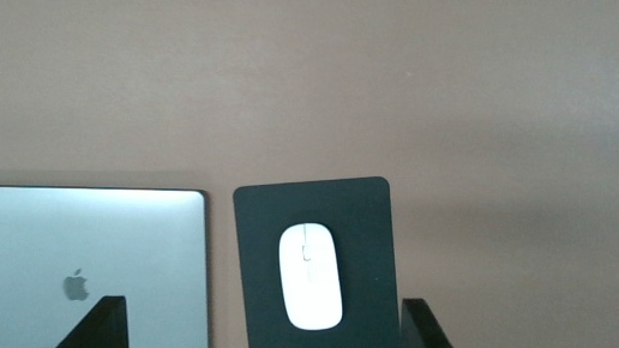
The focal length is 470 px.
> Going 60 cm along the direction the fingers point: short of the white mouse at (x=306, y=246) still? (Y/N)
N.
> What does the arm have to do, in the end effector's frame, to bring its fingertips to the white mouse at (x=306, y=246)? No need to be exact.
It's 2 cm right, 7 cm down and 30 cm forward.
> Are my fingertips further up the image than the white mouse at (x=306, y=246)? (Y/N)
N.
